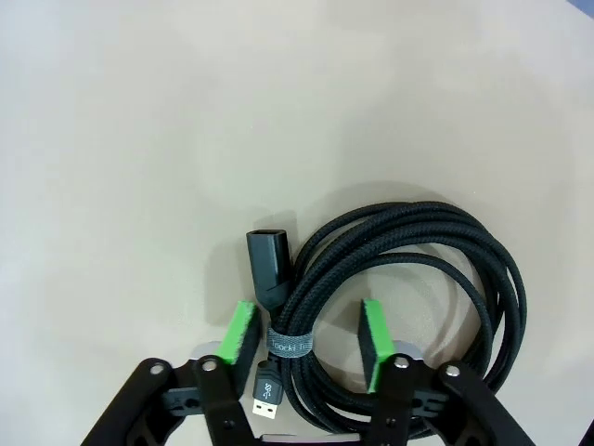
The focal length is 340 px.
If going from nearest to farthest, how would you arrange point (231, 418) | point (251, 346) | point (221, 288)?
1. point (231, 418)
2. point (251, 346)
3. point (221, 288)

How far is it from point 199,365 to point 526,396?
8.35 inches

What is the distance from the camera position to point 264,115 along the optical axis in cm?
14.3

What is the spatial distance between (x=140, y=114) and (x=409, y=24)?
136 mm

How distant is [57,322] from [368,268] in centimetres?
17.5

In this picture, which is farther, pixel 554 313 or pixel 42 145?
pixel 554 313

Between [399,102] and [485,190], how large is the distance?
6.1cm

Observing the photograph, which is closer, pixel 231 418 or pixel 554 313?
pixel 231 418

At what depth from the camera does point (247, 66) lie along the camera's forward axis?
5.47 inches

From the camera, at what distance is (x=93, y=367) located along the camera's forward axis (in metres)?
0.161

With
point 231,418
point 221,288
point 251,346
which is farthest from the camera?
point 221,288

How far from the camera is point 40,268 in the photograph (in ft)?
0.495

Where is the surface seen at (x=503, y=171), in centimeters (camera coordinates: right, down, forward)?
(10.4, -3.0, 14.9)

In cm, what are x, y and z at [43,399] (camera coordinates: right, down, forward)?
(-17.8, 11.8, 16.5)

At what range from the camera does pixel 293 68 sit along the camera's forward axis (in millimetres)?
140

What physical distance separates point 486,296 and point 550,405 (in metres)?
0.133

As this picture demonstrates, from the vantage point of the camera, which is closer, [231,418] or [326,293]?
[231,418]

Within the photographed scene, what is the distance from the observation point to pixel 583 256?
159 mm

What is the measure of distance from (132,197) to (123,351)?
0.084m

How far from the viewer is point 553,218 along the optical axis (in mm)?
154

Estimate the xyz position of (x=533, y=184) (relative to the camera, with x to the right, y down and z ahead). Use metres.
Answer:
(0.126, -0.025, 0.151)

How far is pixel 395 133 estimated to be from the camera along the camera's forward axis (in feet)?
0.477

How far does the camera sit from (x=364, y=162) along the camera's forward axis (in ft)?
0.483
